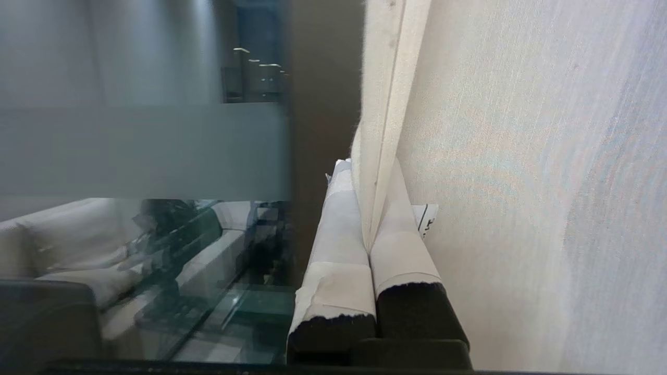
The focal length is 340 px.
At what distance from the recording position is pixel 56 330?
1090 millimetres

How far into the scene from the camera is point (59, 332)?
1.10 metres

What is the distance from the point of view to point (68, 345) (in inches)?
43.78

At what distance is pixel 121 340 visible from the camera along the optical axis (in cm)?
130.1

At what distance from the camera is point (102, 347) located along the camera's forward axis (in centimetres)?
122.5
